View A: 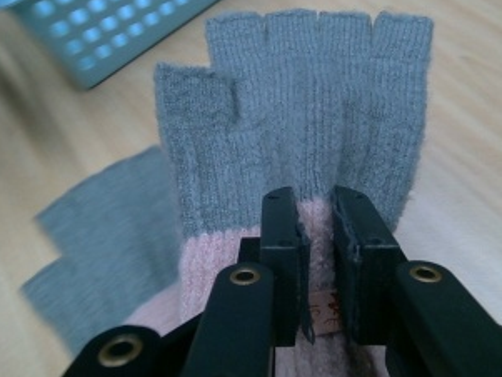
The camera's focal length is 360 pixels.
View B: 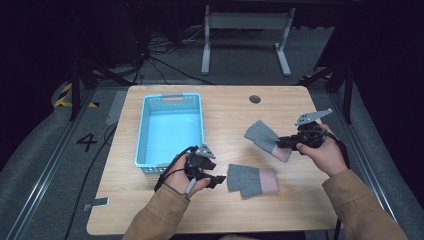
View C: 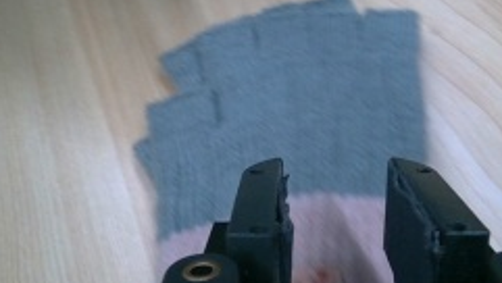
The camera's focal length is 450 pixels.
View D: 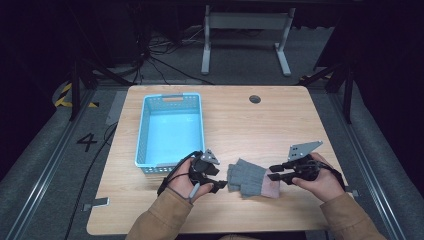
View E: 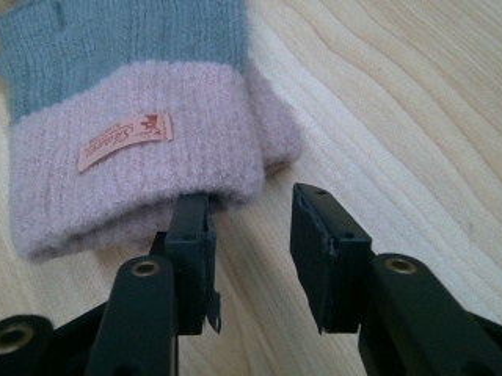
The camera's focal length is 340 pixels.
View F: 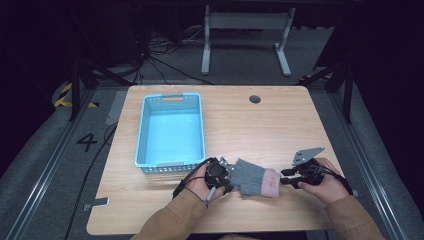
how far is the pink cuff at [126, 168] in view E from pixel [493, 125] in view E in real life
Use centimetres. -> Around 15.0 centimetres.
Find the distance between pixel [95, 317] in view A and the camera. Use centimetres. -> Around 21.1 centimetres.
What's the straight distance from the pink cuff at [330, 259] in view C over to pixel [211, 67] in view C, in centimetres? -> Around 10.1 centimetres.
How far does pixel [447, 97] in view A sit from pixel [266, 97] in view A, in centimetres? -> Around 16.1 centimetres.
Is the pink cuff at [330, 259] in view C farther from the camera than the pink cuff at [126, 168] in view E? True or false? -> True.
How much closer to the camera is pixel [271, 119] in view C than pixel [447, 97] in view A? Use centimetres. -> 5.1 centimetres.
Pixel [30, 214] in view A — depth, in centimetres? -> Around 25.6 centimetres.
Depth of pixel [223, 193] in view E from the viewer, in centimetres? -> Around 10.2 centimetres.
